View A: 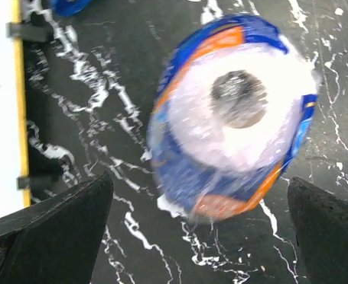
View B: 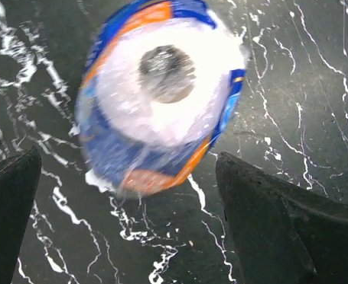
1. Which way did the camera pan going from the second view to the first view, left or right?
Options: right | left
left
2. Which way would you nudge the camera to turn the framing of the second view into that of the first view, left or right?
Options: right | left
left
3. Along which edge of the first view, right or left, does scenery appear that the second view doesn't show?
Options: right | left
left
